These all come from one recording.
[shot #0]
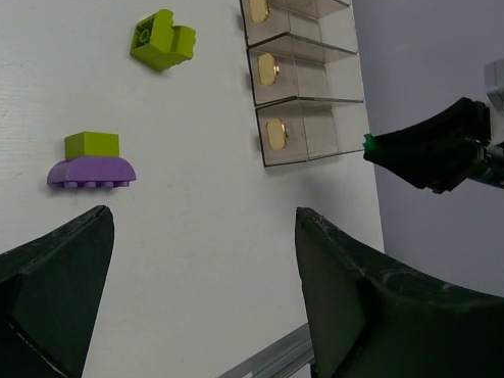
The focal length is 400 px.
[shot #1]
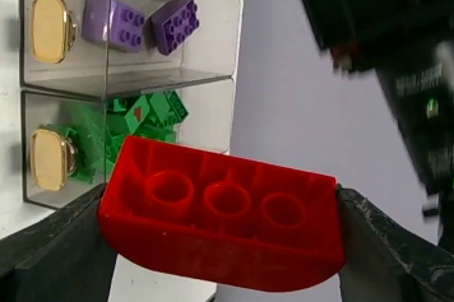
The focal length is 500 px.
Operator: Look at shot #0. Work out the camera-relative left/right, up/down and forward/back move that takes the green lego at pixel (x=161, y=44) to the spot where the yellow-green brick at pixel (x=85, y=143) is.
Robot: Left by 5.0 cm, down by 9.7 cm and back by 6.6 cm
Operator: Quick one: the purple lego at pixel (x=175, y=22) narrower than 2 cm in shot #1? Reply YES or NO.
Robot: NO
